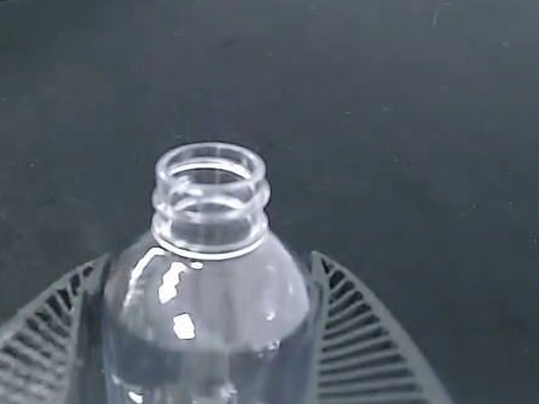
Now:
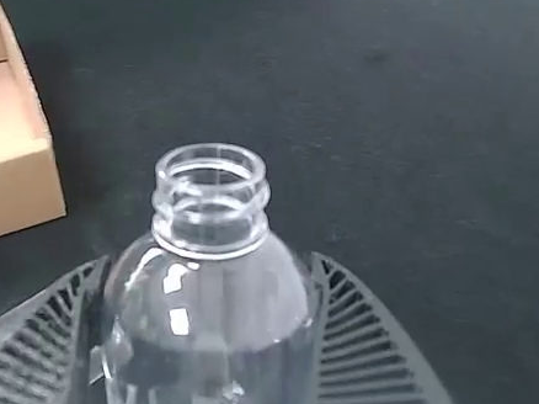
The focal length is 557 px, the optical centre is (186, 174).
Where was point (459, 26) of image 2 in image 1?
[300, 4]
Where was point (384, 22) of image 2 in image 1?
[232, 9]
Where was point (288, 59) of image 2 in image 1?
[144, 57]
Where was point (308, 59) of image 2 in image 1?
[163, 54]
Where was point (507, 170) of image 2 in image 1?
[353, 133]
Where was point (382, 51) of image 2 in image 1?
[231, 37]
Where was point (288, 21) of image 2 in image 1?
[141, 19]
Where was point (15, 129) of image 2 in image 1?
out of view
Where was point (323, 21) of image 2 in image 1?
[174, 15]
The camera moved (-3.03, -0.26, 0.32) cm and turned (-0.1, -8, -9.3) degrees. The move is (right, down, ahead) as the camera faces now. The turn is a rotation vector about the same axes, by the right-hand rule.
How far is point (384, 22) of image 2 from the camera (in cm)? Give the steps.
In image 1: (232, 9)
Lens distortion: small
With the camera's turn undone = (232, 9) rotated by (0.1, 8, 9.3) degrees = (339, 20)
Parallax in x = 339 - 384 = -45 px
Pixels from centre = 339 - 186 = 153 px
Depth = (focal length * move right - pixels from centre * move ahead) / parallax = (557 * (-3.03) - 153 * 0.32) / (-45) = (-1687.71 - 48.96) / (-45) = -1736.67 / (-45) = 38.6 cm
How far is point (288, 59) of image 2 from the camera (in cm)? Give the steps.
In image 1: (144, 57)
Lens distortion: small
With the camera's turn undone = (144, 57) rotated by (0.1, 8, 9.3) degrees = (241, 57)
Parallax in x = 241 - 288 = -47 px
Pixels from centre = 241 - 186 = 55 px
Depth = (focal length * move right - pixels from centre * move ahead) / parallax = (557 * (-3.03) - 55 * 0.32) / (-47) = (-1687.71 - 17.6) / (-47) = -1705.31 / (-47) = 36.3 cm
